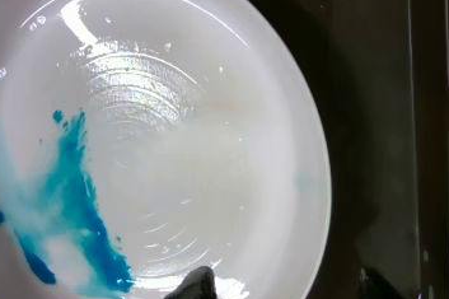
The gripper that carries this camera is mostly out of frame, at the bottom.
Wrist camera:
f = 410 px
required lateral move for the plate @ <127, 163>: Left
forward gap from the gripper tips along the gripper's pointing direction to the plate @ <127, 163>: 0.089 meters
